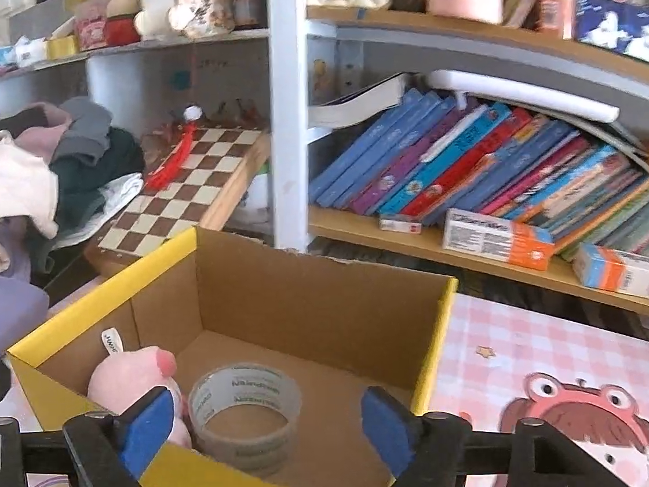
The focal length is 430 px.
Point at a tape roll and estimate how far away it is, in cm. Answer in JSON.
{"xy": [242, 382], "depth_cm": 34.4}
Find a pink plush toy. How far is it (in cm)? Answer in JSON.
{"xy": [126, 375], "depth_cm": 28.4}
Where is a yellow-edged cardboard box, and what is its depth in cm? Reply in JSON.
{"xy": [219, 299], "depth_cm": 42.0}
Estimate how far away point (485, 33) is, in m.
0.366
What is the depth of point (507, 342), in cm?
41.8
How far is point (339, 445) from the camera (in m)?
0.324
